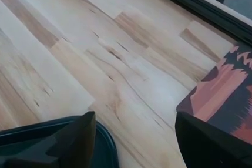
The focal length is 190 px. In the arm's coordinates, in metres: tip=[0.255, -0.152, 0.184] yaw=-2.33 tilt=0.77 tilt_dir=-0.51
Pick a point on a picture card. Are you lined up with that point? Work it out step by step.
Picture card: at (246, 103)
Going straight down, the gripper lands at: (156, 148)
Error right in the image ≈ 0.132 m
Error up in the image ≈ 0.059 m
Image right, in the arm's axes = (cos(yaw), sin(yaw)) = (cos(-2.33), sin(-2.33)) = (-0.688, -0.725)
Image up, in the arm's axes = (-sin(yaw), cos(yaw)) = (0.725, -0.688)
Move = error right * image right + error up * image up = 0.132 * (-0.688, -0.725) + 0.059 * (0.725, -0.688) = (-0.048, -0.136) m
New position = tip + move = (0.255, -0.152) + (-0.048, -0.136) = (0.207, -0.288) m
Length of the move = sqrt((-0.048)^2 + (-0.136)^2) = 0.144 m
Lined up (within 0.02 m)? 0.144 >= 0.02, so no
